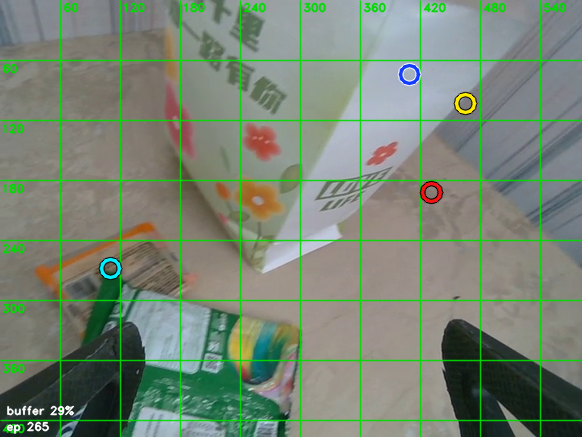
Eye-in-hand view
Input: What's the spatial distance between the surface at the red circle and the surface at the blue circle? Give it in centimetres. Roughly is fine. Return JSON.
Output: {"value_cm": 34}
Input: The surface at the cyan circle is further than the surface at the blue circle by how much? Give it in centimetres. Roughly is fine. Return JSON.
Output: {"value_cm": 9}
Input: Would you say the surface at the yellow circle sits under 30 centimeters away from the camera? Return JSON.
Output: {"value": false}
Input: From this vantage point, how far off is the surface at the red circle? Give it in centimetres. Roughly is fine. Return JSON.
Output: {"value_cm": 51}
